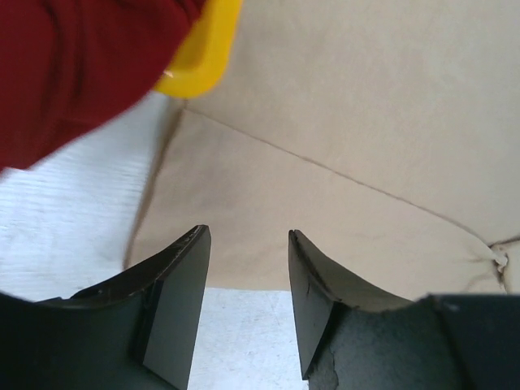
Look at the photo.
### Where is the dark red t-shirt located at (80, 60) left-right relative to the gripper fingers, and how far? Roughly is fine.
5 cm left.

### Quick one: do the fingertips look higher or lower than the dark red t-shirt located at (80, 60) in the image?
Lower.

